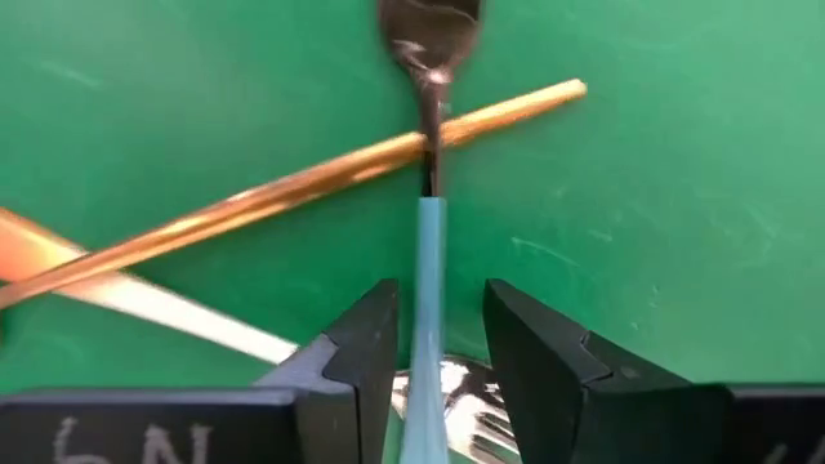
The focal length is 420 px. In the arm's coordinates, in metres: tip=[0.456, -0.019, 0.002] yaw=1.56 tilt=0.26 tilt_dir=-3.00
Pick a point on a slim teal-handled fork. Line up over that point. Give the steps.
Slim teal-handled fork: pixel (428, 245)
Where the gripper would land: (450, 301)
Error right in the picture: about -0.006 m
Error up in the picture: about 0.015 m
Picture right, in the arm's axes = (cos(yaw), sin(yaw)) = (cos(1.56), sin(1.56)) = (0.011, 1.000)
Picture up, in the arm's axes = (-sin(yaw), cos(yaw)) = (-1.000, 0.011)
Move = error right * picture right + error up * picture up = -0.006 * (0.011, 1.000) + 0.015 * (-1.000, 0.011) = (-0.015, -0.006) m
Goal = tip + move = (0.456, -0.019) + (-0.015, -0.006) = (0.441, -0.025) m
Length of the move = sqrt((-0.015)^2 + (-0.006)^2) = 0.016 m
Lined up to begin with (within 0.02 m)? 0.016 < 0.02, so yes
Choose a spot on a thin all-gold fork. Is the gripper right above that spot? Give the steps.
Thin all-gold fork: pixel (310, 187)
Where the gripper would land: (450, 301)
Error right in the picture: about -0.035 m
Error up in the picture: about 0.030 m
Picture right, in the arm's axes = (cos(yaw), sin(yaw)) = (cos(1.56), sin(1.56)) = (0.011, 1.000)
Picture up, in the arm's axes = (-sin(yaw), cos(yaw)) = (-1.000, 0.011)
Move = error right * picture right + error up * picture up = -0.035 * (0.011, 1.000) + 0.030 * (-1.000, 0.011) = (-0.030, -0.035) m
Goal = tip + move = (0.456, -0.019) + (-0.030, -0.035) = (0.426, -0.054) m
Length of the move = sqrt((-0.030)^2 + (-0.035)^2) = 0.046 m
Lined up (within 0.02 m)? 0.046 >= 0.02, so no
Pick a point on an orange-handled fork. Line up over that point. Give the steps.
Orange-handled fork: pixel (53, 263)
Where the gripper would land: (450, 301)
Error right in the picture: about -0.100 m
Error up in the picture: about 0.010 m
Picture right, in the arm's axes = (cos(yaw), sin(yaw)) = (cos(1.56), sin(1.56)) = (0.011, 1.000)
Picture up, in the arm's axes = (-sin(yaw), cos(yaw)) = (-1.000, 0.011)
Move = error right * picture right + error up * picture up = -0.100 * (0.011, 1.000) + 0.010 * (-1.000, 0.011) = (-0.011, -0.100) m
Goal = tip + move = (0.456, -0.019) + (-0.011, -0.100) = (0.445, -0.119) m
Length of the move = sqrt((-0.011)^2 + (-0.100)^2) = 0.101 m
Lined up to begin with (within 0.02 m)? 0.101 >= 0.02, so no
